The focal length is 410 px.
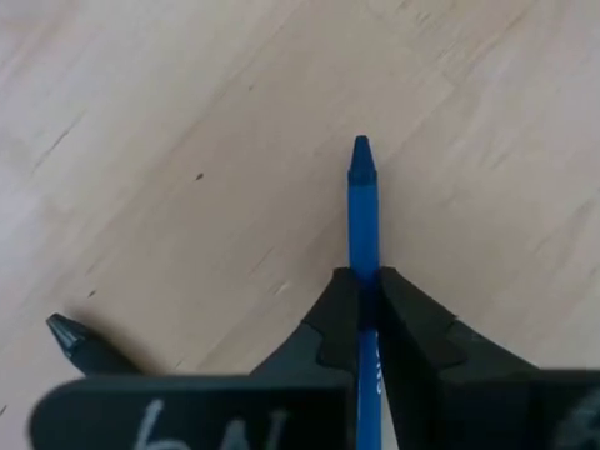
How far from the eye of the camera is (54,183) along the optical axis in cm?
12.0

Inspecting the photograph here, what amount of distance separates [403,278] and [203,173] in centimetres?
6.1

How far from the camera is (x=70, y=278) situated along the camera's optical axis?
120 mm

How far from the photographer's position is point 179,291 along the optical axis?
0.383 feet

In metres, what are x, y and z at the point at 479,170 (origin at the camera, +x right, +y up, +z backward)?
(0.048, 0.015, -0.105)

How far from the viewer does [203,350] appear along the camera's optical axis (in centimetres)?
11.6

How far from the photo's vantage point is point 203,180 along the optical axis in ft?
0.376

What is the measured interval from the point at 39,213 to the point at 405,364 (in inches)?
4.29

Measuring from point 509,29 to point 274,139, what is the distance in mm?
69

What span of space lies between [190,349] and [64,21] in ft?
0.324

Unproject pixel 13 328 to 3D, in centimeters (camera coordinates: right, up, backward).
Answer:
(-8.3, -3.0, -12.3)

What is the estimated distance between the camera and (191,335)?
0.383ft

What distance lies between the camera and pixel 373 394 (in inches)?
4.07

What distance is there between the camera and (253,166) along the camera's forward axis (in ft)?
0.370

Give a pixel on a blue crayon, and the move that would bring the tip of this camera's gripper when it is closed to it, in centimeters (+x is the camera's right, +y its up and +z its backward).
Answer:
(361, 199), offset (-0.2, 2.5, 0.5)
